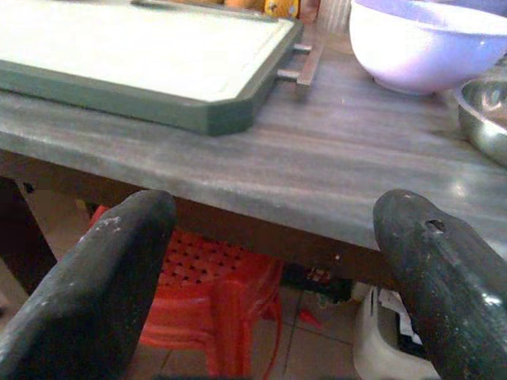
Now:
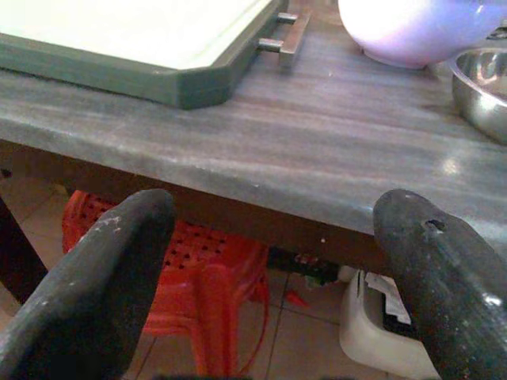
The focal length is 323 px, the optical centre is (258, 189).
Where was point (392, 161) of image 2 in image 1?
[402, 183]
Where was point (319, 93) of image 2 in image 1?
[333, 120]
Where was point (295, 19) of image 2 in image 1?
[310, 50]
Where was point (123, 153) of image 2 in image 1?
[159, 176]
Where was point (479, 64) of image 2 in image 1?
[484, 93]
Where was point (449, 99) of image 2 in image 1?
[456, 125]
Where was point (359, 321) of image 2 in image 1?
[372, 341]
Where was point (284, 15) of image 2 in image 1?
[299, 46]
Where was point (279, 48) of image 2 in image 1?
[296, 79]
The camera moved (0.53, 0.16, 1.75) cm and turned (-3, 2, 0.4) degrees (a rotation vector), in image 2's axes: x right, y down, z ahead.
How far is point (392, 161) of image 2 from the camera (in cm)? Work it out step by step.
In image 1: (402, 183)
Lens distortion: small
Corrected for the turn = (402, 183) rotated by (3, -2, -0.4) degrees = (389, 165)
Disparity in y = 165 − 161 = 4 px, too small to triangulate
Depth ≈ 17.2 cm
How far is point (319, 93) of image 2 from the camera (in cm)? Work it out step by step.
In image 1: (333, 120)
Lens distortion: small
Corrected for the turn = (333, 120) rotated by (3, -2, -0.4) degrees = (322, 102)
Disparity in y = 102 − 93 = 9 px, too small to triangulate
Depth ≈ 21.8 cm
